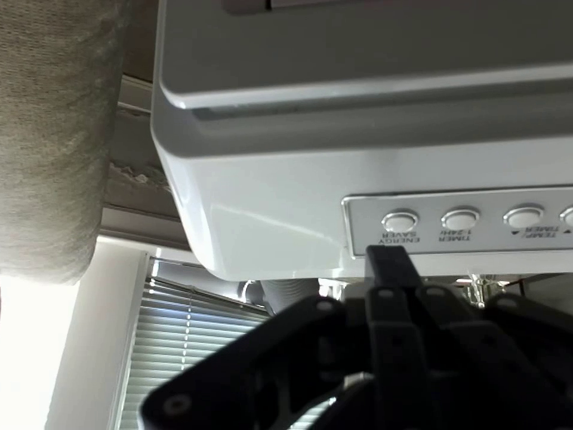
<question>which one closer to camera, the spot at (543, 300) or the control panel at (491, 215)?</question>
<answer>The control panel at (491, 215)</answer>
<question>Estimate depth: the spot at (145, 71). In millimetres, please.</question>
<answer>1280 mm</answer>
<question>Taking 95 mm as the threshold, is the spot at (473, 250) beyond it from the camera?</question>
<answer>Yes</answer>
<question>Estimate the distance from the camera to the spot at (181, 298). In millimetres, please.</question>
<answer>1186 mm</answer>
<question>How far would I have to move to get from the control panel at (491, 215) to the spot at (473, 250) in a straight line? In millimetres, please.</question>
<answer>27 mm</answer>
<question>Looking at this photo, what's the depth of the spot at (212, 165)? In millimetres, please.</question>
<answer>178 mm</answer>
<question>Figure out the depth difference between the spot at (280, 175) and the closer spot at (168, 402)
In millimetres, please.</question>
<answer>92 mm</answer>
